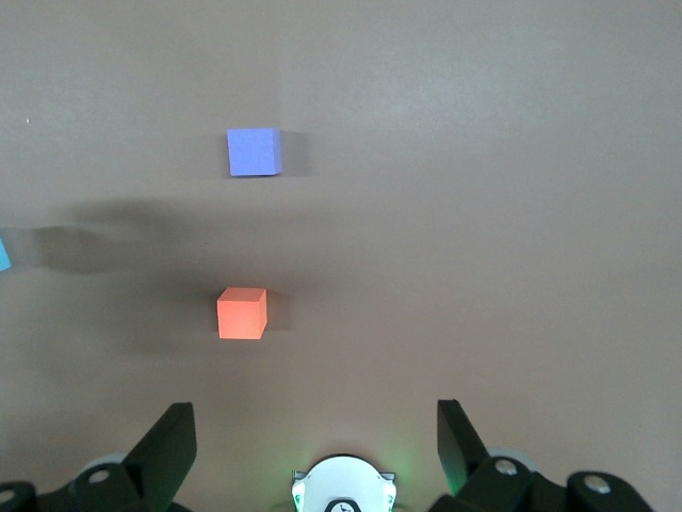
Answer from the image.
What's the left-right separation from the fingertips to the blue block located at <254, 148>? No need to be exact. 0.10 meters left
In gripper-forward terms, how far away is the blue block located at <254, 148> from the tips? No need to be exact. 0.40 meters
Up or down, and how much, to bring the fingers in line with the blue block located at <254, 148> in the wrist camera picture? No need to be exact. 0.16 meters up
